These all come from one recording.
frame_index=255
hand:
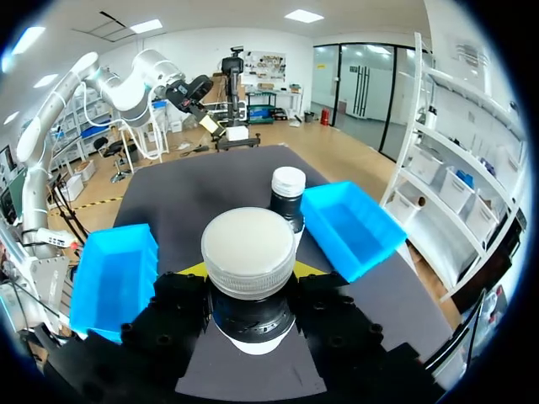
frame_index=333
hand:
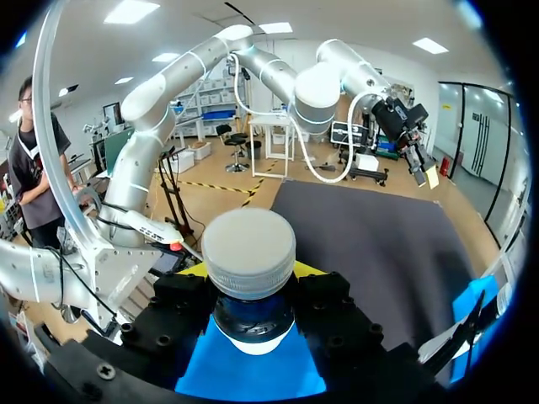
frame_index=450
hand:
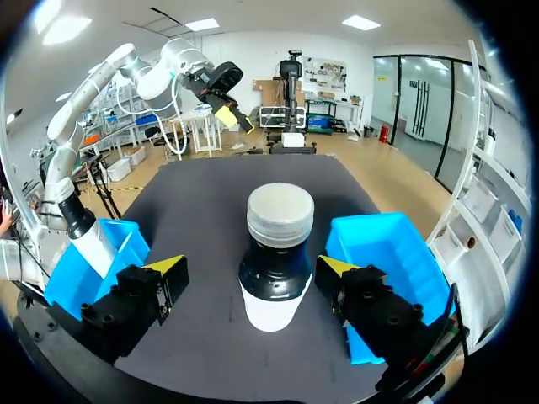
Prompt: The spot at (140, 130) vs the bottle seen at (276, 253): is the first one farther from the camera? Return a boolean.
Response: true

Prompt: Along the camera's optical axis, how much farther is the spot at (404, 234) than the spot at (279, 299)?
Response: 12.9 cm

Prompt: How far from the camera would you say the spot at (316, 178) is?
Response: 51.6 cm

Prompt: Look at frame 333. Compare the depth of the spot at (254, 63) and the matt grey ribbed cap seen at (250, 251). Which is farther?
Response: the spot at (254, 63)

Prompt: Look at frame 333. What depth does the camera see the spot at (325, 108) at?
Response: 31.4 cm

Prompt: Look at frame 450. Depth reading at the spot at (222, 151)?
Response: 284.2 cm

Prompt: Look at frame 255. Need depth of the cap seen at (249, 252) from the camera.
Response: 7.3 cm

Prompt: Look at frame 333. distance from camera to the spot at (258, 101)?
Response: 374.6 cm

